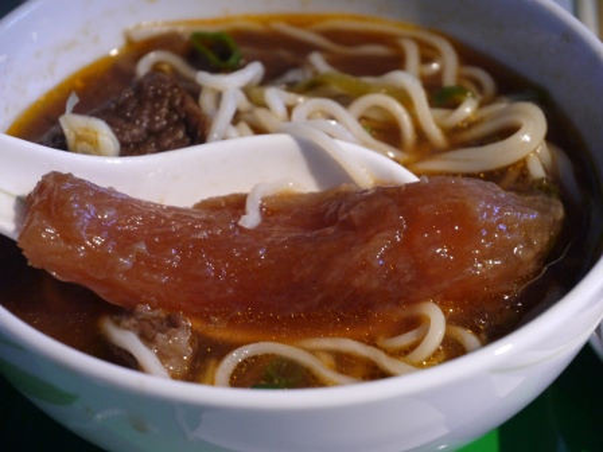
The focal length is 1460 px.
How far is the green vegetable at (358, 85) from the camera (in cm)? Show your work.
Edge pixels: (293, 85), (409, 96)
Real span ≈ 3.6 cm
Span in pixels = sqrt((409 - 293)^2 + (96 - 85)^2) = 117 px
Distance from the camera = focal length * real span / span in pixels = 1460 * 3.6 / 117 = 44.9 cm
